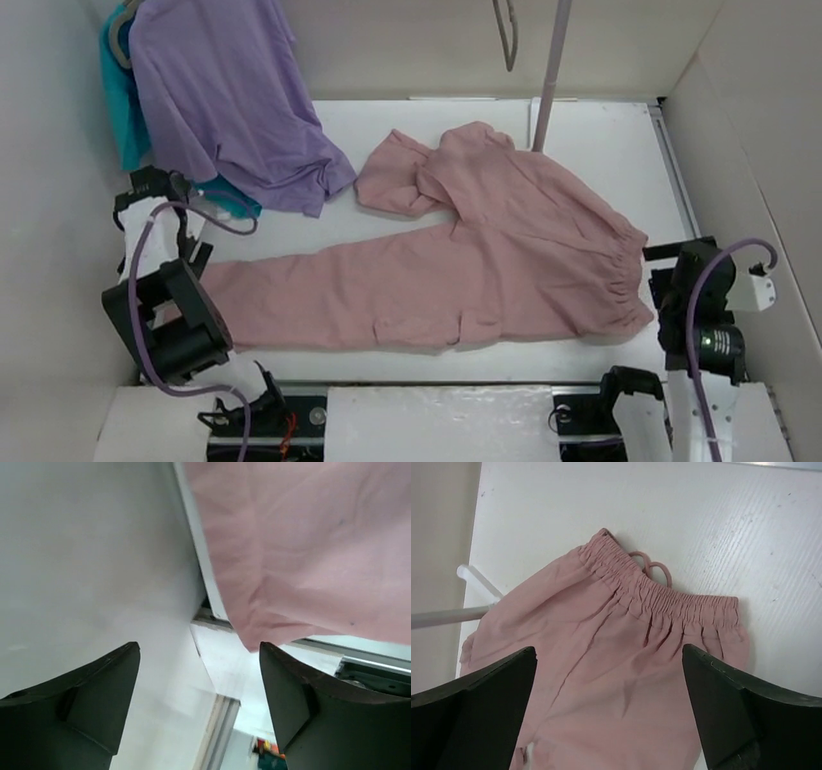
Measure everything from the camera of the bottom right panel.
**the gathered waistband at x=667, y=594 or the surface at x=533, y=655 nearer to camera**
the surface at x=533, y=655

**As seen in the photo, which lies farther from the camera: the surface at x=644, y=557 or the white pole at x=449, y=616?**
the white pole at x=449, y=616

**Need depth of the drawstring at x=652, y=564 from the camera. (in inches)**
12 in

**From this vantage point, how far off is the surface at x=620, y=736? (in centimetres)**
35 cm

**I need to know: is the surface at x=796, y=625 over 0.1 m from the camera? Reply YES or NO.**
YES

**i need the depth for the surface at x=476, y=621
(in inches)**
24 in

